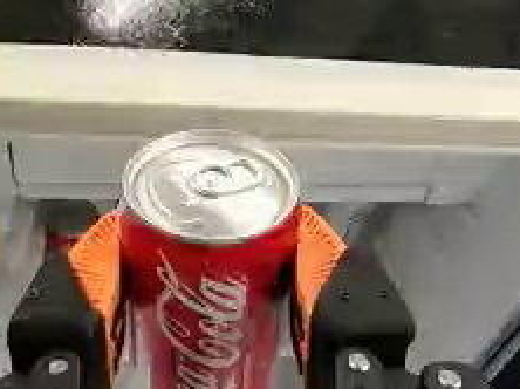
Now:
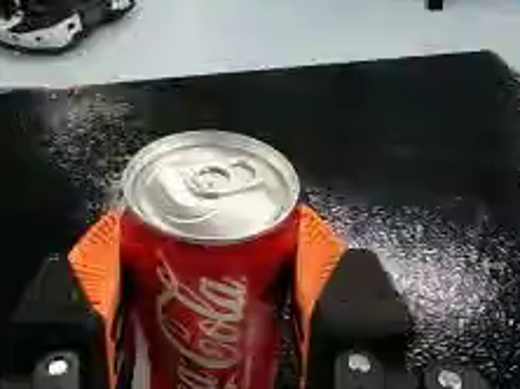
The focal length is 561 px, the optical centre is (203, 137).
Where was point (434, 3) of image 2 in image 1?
out of view
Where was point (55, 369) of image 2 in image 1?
on the gripper
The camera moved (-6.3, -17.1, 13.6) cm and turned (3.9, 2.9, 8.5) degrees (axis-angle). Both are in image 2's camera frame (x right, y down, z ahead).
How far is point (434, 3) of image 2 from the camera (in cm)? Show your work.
In image 1: out of view, so can't triangulate
Estimated depth ≈ 260.7 cm
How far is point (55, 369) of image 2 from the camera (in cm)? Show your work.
In image 1: it moves with the camera, so can't triangulate
Estimated depth ≈ 12.4 cm
